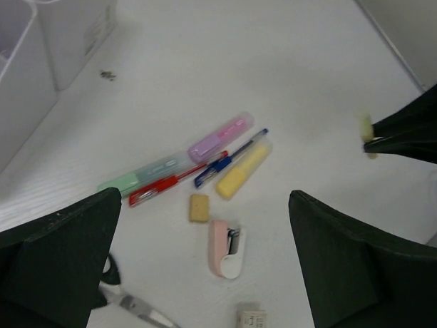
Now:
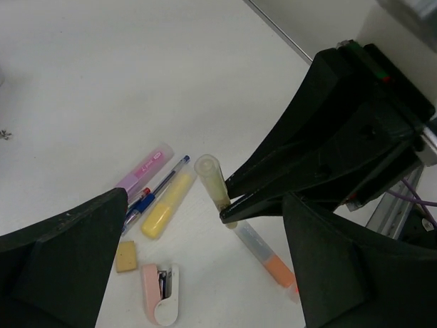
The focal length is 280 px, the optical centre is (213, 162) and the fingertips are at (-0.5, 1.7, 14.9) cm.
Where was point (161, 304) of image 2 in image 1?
[227, 258]
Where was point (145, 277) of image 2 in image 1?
[214, 231]
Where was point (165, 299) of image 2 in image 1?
[231, 255]
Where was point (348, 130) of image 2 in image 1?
out of view
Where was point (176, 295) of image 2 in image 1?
[241, 254]
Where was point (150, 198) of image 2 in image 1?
[227, 161]
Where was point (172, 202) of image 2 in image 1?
[247, 169]
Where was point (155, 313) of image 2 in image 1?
[220, 265]
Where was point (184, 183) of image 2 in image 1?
[260, 154]
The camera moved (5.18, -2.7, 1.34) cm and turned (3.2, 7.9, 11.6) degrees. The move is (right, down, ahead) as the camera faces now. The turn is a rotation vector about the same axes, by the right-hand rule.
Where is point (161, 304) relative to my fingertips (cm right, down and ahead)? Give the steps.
In image 1: (227, 258)
Lens distortion: small
With the camera's turn undone = (227, 258) rotated by (-3.2, -7.9, -11.6) degrees = (209, 275)
Parallax in x = 209 - 161 = 48 px
Pixels from centre = 209 - 213 = -4 px
Depth = (focal length * move right - pixels from centre * move ahead) / parallax = (280 * 5.18 - (-4) * 1.34) / 48 = (1450.4 - (-5.36)) / 48 = 1455.76 / 48 = 30.3 cm
Right of the camera ~ -5.7 cm
Down from the camera ~ 15.5 cm
Offset = (right, down, depth) - fingertips = (-5.7, 15.5, 30.3) - (-0.5, 1.7, 14.9) = (-5.2, 13.8, 15.4) cm
Between the fingers? no
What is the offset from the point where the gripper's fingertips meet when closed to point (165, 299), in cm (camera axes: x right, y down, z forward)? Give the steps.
In image 1: (231, 255)
Lens distortion: small
With the camera's turn undone = (231, 255) rotated by (-3.2, -7.9, -11.6) degrees = (213, 270)
Parallax in x = 213 - 165 = 48 px
Pixels from centre = 213 - 213 = 0 px
Depth = (focal length * move right - pixels from centre * move ahead) / parallax = (280 * 5.18 - 0 * 1.34) / 48 = (1450.4 - 0) / 48 = 1450.4 / 48 = 30.2 cm
Right of the camera ~ -5.2 cm
Down from the camera ~ 15.0 cm
Offset = (right, down, depth) - fingertips = (-5.2, 15.0, 30.2) - (-0.5, 1.7, 14.9) = (-4.7, 13.3, 15.3) cm
Between the fingers? no
